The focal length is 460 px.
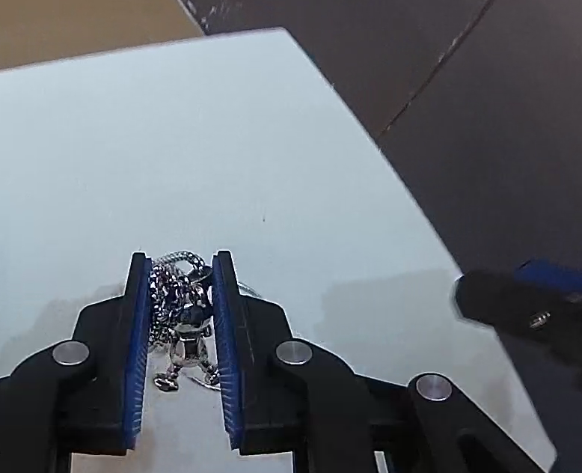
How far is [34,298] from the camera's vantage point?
16.1 cm

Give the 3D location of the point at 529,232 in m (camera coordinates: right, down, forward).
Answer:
(0.333, 0.009, 0.578)

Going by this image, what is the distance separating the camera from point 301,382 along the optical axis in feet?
0.257

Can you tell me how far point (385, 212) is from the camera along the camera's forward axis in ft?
0.892

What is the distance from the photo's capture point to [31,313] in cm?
15.8

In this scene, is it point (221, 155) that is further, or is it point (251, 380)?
point (221, 155)

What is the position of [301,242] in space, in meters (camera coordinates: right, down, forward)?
(0.005, 0.003, 0.236)

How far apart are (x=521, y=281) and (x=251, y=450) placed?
0.376 ft

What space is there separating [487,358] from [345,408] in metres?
0.223

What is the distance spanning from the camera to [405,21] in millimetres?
608

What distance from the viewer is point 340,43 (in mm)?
708

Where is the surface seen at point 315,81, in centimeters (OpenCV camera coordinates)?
(1.9, -10.2, 29.8)

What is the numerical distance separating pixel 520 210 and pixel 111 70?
1.805ft

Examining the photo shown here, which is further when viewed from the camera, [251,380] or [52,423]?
[251,380]

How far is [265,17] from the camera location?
805 millimetres

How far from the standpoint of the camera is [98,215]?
0.190 metres

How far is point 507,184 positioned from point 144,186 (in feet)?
1.733

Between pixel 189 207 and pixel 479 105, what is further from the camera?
pixel 479 105

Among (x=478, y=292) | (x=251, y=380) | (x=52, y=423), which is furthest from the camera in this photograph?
(x=478, y=292)

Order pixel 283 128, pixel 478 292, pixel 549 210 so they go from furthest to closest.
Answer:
1. pixel 549 210
2. pixel 283 128
3. pixel 478 292

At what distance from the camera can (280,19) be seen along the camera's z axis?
0.781 m

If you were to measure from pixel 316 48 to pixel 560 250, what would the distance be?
514 millimetres

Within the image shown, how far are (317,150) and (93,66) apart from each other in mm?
138
